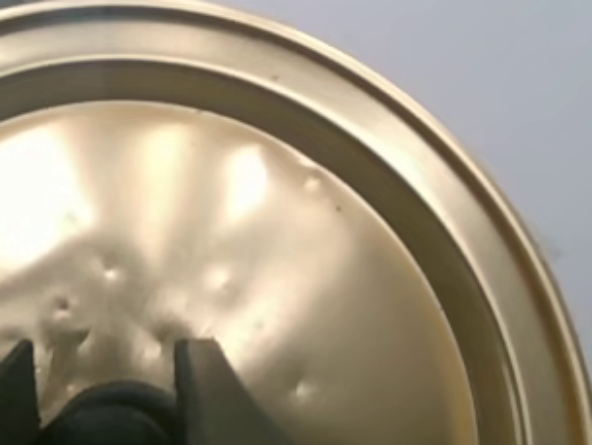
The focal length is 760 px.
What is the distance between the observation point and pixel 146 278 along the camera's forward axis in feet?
0.467

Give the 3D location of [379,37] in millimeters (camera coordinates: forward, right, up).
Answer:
(458, 49, 110)

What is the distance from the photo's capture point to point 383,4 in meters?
0.462

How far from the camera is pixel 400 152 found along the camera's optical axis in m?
0.148

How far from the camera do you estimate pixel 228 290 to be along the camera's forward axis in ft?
0.473

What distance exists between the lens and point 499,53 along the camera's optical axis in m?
0.452

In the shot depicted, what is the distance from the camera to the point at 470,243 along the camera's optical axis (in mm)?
145

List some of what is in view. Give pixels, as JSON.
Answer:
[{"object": "gold lid", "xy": [328, 306]}]

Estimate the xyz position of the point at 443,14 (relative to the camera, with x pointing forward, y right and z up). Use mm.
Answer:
(459, 86, 124)

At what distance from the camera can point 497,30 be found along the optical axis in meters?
0.455

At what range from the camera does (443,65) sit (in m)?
0.452
